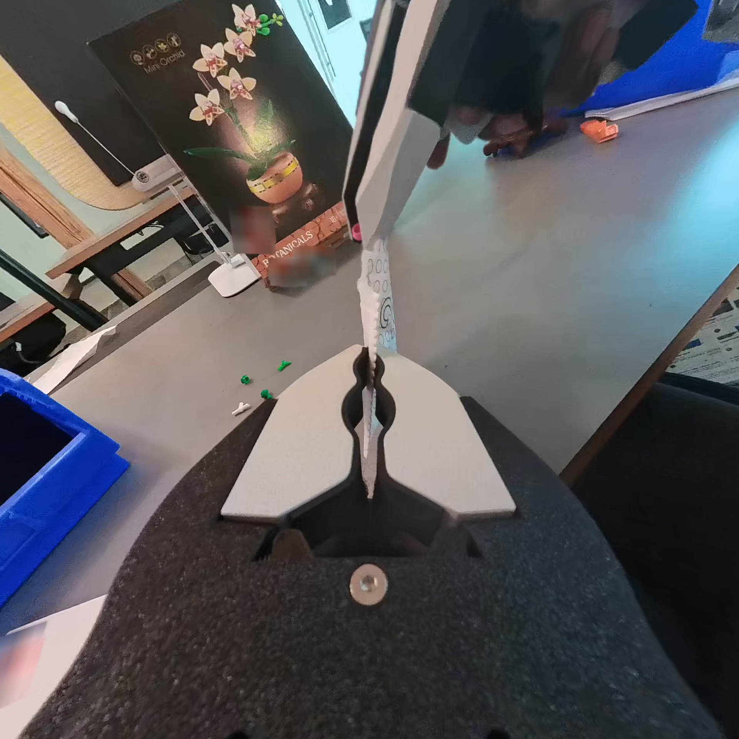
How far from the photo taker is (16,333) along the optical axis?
1.345 meters

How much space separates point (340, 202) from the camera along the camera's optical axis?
365 mm

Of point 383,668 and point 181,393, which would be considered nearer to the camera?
point 383,668

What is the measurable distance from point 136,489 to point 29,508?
5.7cm

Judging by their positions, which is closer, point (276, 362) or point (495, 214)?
point (276, 362)

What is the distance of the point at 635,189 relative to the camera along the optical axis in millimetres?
256

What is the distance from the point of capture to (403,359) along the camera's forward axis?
114 mm

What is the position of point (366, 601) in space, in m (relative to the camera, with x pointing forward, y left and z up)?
(0.051, 0.000, -0.038)

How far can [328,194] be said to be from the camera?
0.361 metres

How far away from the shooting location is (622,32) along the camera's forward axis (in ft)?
0.410

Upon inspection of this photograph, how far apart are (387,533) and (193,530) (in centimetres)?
11.0

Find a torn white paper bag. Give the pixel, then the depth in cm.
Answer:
(378, 296), 13.6 cm

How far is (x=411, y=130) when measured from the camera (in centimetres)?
10.5

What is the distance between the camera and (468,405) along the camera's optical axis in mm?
93

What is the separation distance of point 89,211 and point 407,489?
18.004 feet

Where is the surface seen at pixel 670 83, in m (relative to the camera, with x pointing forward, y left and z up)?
(0.325, -0.315, 0.300)

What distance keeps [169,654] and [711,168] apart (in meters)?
0.399

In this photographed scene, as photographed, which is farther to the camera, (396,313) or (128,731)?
(396,313)
